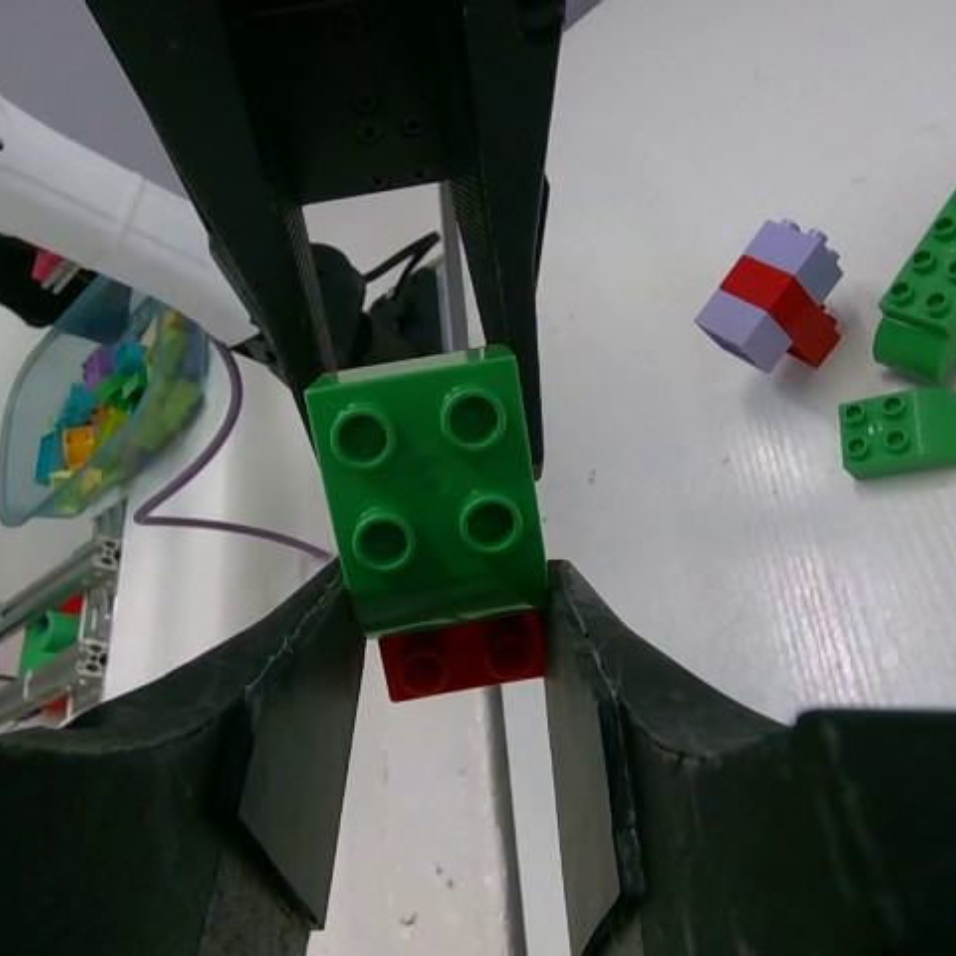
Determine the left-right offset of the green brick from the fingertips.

left 0.4 centimeters

